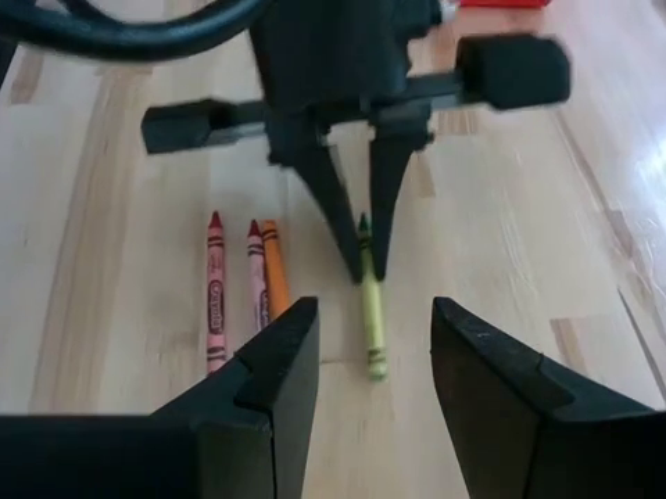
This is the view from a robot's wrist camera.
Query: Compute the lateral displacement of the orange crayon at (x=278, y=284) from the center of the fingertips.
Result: Left: 4.2 centimeters
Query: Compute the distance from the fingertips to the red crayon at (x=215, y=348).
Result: 12.4 centimeters
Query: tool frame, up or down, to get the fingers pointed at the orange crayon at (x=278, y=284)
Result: Down
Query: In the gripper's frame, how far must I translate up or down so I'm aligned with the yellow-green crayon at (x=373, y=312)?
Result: Down: 5.2 centimeters
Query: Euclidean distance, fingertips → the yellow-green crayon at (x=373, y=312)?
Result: 11.4 centimeters
